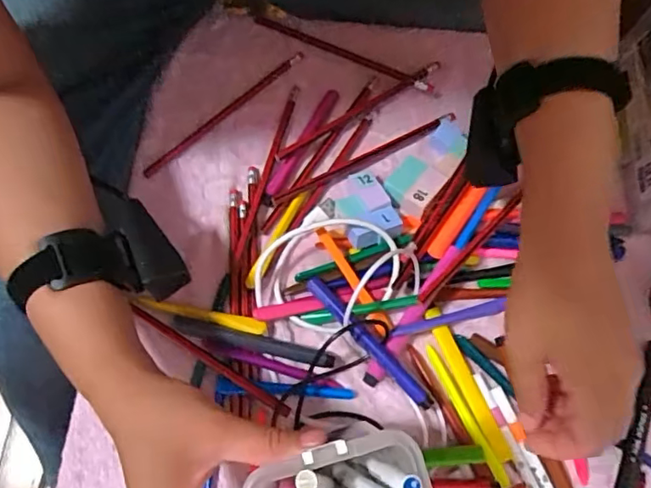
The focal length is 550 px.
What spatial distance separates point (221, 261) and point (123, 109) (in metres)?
0.161

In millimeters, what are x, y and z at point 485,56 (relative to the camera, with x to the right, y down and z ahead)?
(154, -182, 529)

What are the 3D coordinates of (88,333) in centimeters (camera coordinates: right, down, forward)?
(-13.7, 5.1, 31.3)

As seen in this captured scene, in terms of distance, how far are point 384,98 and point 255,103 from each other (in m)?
0.119

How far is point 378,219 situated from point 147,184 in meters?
0.200

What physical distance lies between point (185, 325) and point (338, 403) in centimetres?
13.1

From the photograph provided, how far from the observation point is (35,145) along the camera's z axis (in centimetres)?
35.4

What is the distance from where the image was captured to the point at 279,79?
505 mm

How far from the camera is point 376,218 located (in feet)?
1.459

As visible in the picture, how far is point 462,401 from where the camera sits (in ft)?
1.375

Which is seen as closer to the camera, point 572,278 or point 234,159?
point 572,278

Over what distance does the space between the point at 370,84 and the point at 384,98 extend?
0.064 feet

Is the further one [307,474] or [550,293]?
[550,293]

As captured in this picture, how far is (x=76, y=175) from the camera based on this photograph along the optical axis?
14.51 inches

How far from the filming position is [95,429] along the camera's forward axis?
40.0 centimetres

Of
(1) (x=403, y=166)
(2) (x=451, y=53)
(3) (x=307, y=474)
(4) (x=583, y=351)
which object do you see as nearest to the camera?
(3) (x=307, y=474)

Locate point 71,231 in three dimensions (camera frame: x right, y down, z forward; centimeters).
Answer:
(-16.1, -0.8, 34.0)

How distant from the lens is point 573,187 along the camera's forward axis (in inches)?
12.56

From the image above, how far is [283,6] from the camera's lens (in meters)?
0.532

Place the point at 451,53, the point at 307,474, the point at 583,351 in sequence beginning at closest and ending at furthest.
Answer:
1. the point at 307,474
2. the point at 583,351
3. the point at 451,53

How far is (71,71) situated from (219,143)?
134 mm

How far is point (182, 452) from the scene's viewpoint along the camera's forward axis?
0.284 meters

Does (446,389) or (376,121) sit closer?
(446,389)
